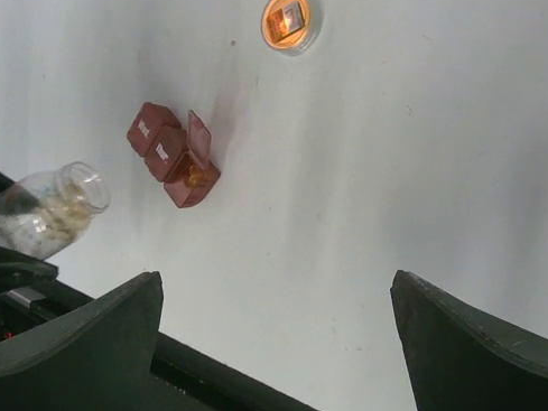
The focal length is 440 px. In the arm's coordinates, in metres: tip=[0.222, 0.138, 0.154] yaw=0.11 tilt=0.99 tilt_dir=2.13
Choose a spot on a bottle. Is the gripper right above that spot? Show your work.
Bottle: pixel (46, 211)
Where the gripper would land: (406, 248)
Gap right in the picture ≈ -0.177 m
Gap up in the picture ≈ 0.025 m
Picture right, in the arm's axes = (cos(yaw), sin(yaw)) = (cos(0.11), sin(0.11)) = (0.994, 0.110)
Picture up, in the arm's axes = (-sin(yaw), cos(yaw)) = (-0.110, 0.994)
Move = gap right × picture right + gap up × picture up = -0.177 × (0.994, 0.110) + 0.025 × (-0.110, 0.994) = (-0.179, 0.005) m
Goal = tip + move = (0.222, 0.138) + (-0.179, 0.005) = (0.043, 0.143) m
Length of the move = √((-0.179)² + 0.005²) = 0.179 m
Lined up (within 0.02 m)? 0.179 ≥ 0.02, so no
